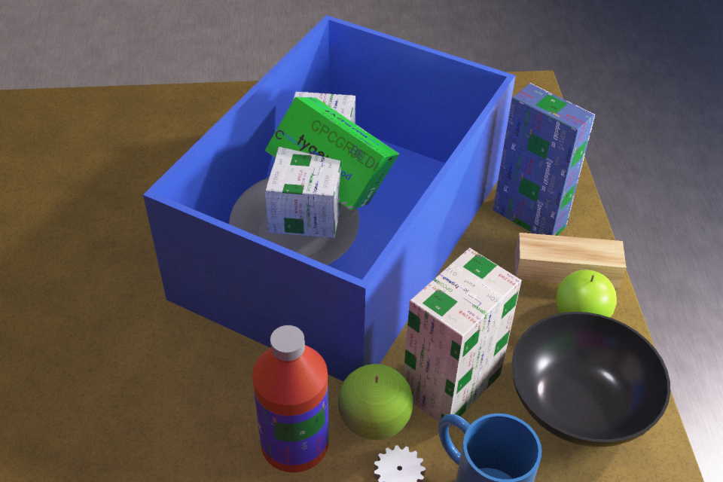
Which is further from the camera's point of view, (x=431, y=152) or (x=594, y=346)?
(x=431, y=152)

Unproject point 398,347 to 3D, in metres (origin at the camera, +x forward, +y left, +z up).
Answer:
(1.021, -0.041, -0.119)

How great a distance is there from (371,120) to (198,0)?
1555 millimetres

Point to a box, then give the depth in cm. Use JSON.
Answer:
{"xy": [541, 160], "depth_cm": 106.3}

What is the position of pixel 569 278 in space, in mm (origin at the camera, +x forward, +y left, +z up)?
(1025, -234, -42)

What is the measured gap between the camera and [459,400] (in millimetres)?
928

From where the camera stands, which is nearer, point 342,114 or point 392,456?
point 392,456

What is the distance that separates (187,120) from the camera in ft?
4.220

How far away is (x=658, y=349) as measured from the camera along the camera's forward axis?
5.889ft

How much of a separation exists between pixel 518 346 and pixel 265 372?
0.939ft

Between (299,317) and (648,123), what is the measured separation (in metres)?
1.583

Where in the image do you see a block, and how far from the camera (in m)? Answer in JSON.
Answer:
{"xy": [567, 257], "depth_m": 1.067}

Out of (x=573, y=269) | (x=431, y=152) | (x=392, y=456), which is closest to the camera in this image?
(x=392, y=456)

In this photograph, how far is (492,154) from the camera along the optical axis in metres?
1.129

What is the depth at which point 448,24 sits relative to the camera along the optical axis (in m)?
2.558

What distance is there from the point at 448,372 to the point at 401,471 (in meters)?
0.112

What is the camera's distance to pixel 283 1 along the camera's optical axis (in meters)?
2.624

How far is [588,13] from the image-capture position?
2605 mm

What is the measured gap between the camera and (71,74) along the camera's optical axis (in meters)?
2.373
